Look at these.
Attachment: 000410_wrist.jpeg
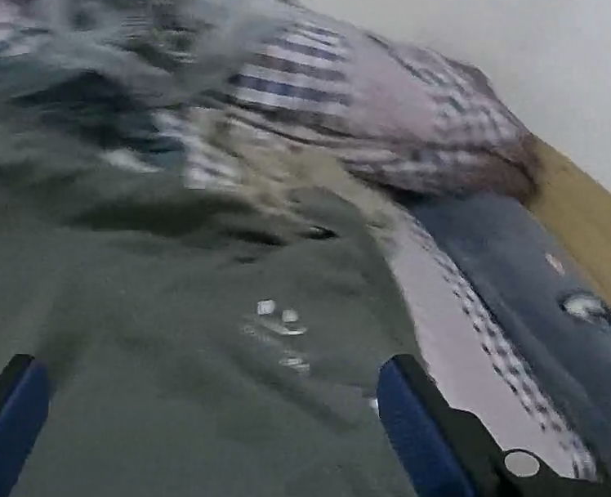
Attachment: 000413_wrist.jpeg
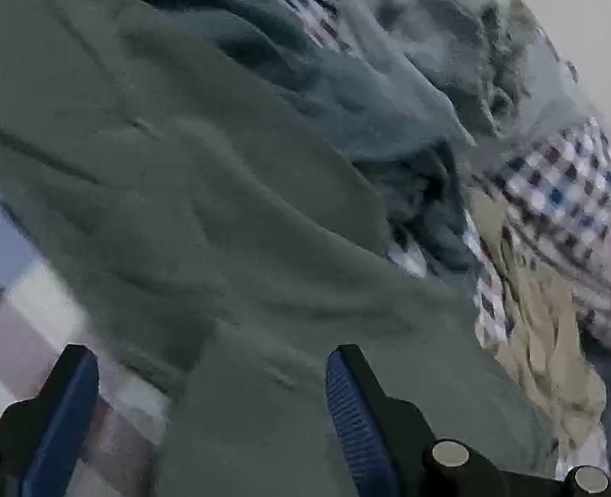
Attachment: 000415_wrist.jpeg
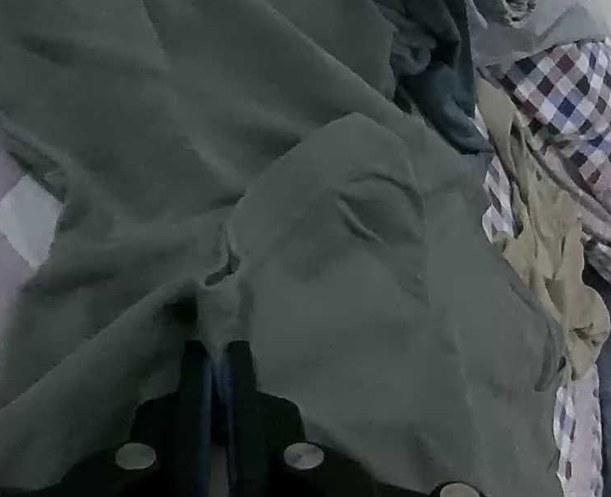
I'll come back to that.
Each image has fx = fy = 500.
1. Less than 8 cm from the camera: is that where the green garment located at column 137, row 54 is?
No.
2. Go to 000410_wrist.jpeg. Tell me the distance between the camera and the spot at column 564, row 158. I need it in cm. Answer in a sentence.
By my estimate, the spot at column 564, row 158 is 133.1 cm from the camera.
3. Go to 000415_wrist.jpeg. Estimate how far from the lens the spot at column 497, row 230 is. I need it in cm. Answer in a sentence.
In camera coordinates, the spot at column 497, row 230 has a depth of 40.1 cm.
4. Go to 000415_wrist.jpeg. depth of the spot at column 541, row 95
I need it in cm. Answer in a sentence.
By my estimate, the spot at column 541, row 95 is 65.8 cm from the camera.
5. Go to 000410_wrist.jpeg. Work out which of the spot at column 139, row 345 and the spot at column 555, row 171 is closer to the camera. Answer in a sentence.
Of the spot at column 555, row 171 and the spot at column 139, row 345, the one nearer the lens is the spot at column 139, row 345.
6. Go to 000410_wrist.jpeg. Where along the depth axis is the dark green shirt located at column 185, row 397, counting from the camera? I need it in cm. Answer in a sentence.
The dark green shirt located at column 185, row 397 has a depth from the camera of 29.2 cm.
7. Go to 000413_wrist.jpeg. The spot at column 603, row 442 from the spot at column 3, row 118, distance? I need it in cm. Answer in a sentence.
The Euclidean distance from the spot at column 603, row 442 to the spot at column 3, row 118 measures 108.2 cm.
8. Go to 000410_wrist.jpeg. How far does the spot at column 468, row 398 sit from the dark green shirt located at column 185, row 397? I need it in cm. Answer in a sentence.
The 3D distance between the dark green shirt located at column 185, row 397 and the spot at column 468, row 398 comes to 47.3 cm.
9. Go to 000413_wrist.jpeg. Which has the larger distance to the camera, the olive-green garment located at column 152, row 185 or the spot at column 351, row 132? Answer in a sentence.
Between the olive-green garment located at column 152, row 185 and the spot at column 351, row 132, the more distant from the lens is the spot at column 351, row 132.
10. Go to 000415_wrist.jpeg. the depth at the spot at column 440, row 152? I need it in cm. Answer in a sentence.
Relative to the camera, the spot at column 440, row 152 sits at a depth of 27.0 cm.
